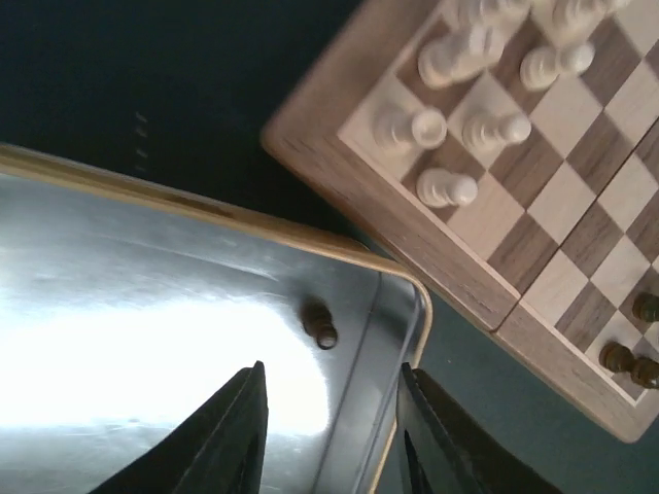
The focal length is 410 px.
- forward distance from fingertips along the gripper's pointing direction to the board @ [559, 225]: 4 inches
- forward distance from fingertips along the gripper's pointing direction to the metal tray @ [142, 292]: 3 inches
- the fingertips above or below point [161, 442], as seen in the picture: Above
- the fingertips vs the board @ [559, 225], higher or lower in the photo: Lower
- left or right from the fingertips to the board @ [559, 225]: Right
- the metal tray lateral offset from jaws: Left 3 inches
